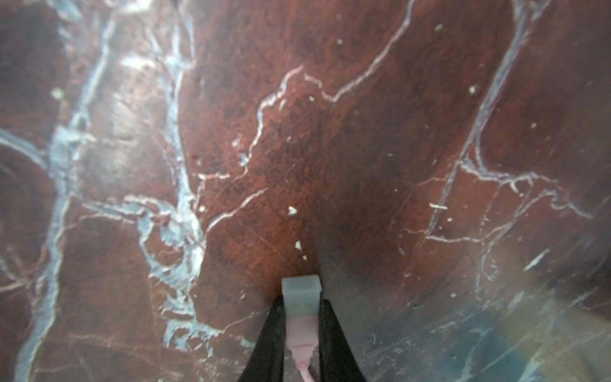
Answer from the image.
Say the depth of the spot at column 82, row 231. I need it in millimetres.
68 mm
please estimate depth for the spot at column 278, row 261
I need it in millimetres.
86 mm
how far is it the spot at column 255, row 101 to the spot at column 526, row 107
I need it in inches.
3.8 in
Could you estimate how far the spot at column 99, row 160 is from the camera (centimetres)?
6.2 cm
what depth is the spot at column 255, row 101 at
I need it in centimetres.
6.2 cm
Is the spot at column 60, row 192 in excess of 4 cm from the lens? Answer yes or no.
yes
